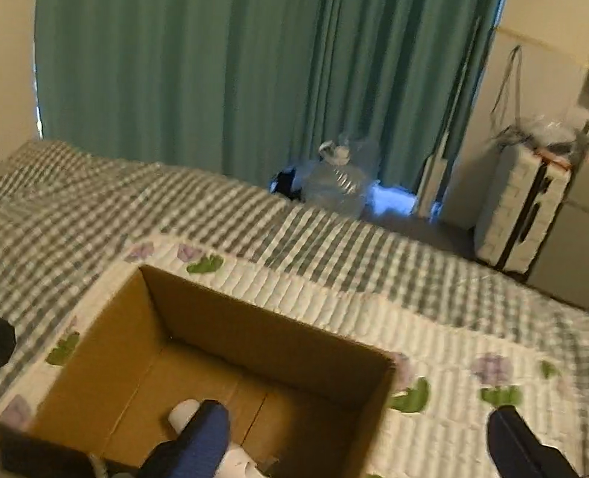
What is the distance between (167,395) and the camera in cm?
31.7

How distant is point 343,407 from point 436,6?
6.561 ft

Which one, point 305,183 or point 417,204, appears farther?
point 417,204

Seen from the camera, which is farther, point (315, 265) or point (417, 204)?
point (417, 204)

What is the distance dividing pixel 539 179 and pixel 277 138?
1312mm

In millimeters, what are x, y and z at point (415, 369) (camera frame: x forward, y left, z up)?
(340, -119, -129)

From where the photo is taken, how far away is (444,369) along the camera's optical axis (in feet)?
1.10

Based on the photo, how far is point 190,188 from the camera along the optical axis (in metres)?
0.56

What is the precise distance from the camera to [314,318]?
386 mm

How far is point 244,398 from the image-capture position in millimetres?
317

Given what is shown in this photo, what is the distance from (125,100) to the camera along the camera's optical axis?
1063 millimetres

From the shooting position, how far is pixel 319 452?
0.28 m

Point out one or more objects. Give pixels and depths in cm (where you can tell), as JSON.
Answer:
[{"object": "open cardboard box", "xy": [360, 419]}, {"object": "floral mat", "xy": [435, 448], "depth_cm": 27.1}]

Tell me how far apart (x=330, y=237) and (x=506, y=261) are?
1394 mm

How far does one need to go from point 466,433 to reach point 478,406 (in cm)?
3.3

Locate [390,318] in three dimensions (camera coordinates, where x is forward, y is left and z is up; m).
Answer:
(0.377, -0.101, -0.083)

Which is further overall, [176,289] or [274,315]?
[176,289]

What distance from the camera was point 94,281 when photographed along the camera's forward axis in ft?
1.26
